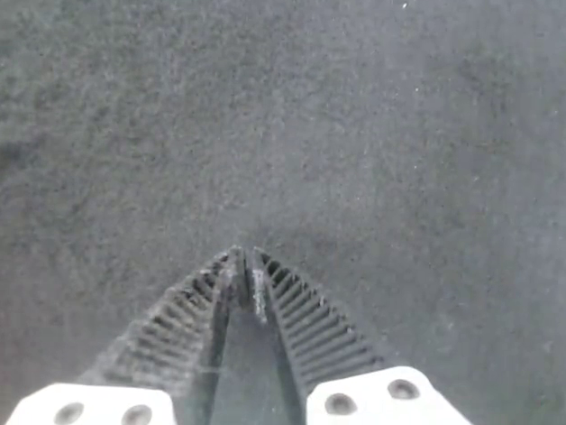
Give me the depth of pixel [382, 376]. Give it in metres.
~0.079 m.
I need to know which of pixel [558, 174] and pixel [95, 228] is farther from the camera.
Pixel [558, 174].
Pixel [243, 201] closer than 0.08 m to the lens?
No.
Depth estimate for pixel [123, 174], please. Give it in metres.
~0.130 m.
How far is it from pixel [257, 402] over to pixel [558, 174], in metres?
~0.134 m.
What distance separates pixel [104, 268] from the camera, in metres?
~0.128 m.
